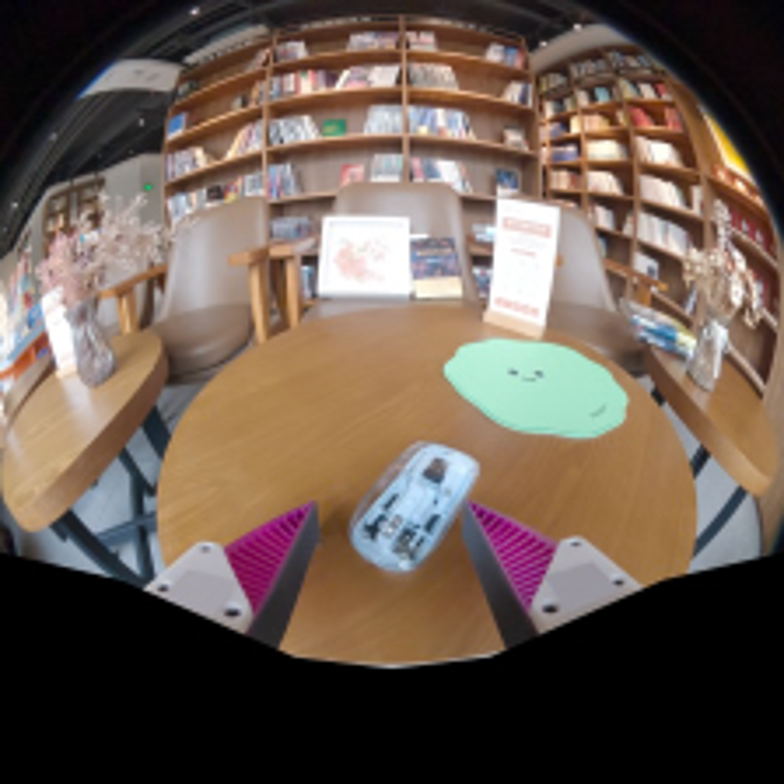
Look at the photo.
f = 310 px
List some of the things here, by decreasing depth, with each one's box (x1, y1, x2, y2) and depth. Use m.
- book: [472, 266, 494, 301]; 1.910 m
- book: [340, 164, 364, 186]; 1.676 m
- book: [497, 168, 522, 196]; 1.618 m
- brown leather chair: [546, 203, 644, 378]; 0.997 m
- brown leather chair: [304, 182, 480, 318]; 0.949 m
- white framed picture: [318, 214, 413, 298]; 0.926 m
- book: [410, 234, 462, 298]; 0.924 m
- brown leather chair: [108, 196, 270, 385]; 0.901 m
- white sign stand: [483, 200, 560, 340]; 0.461 m
- green mouse pad: [444, 340, 626, 438]; 0.339 m

